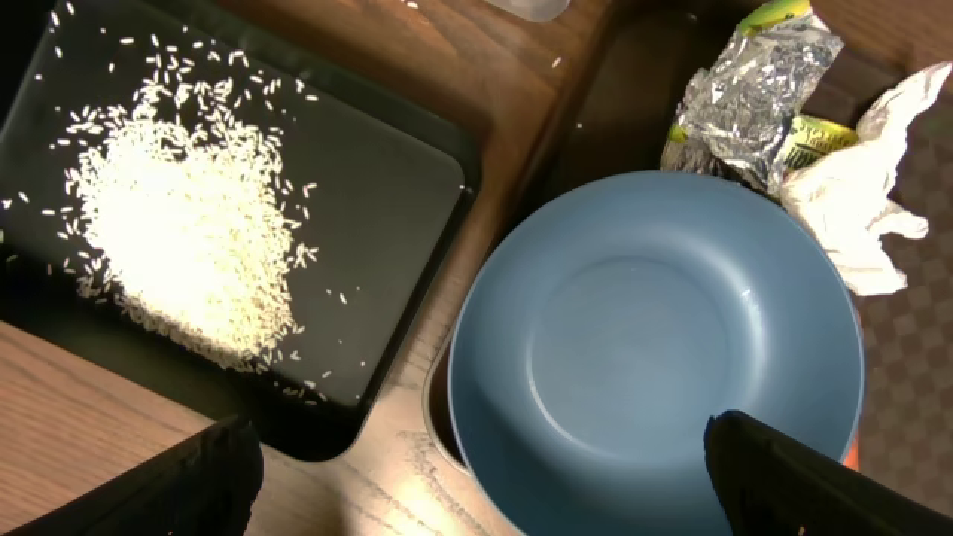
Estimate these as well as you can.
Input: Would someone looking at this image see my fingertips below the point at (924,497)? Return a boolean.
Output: False.
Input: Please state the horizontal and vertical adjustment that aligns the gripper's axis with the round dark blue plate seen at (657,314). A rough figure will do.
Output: Right 102mm, then down 73mm.
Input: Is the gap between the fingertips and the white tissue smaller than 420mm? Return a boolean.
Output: True
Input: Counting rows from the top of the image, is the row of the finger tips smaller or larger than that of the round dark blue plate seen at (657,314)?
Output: Larger.
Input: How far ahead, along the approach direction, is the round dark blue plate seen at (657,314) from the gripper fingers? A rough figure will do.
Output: ~167mm.
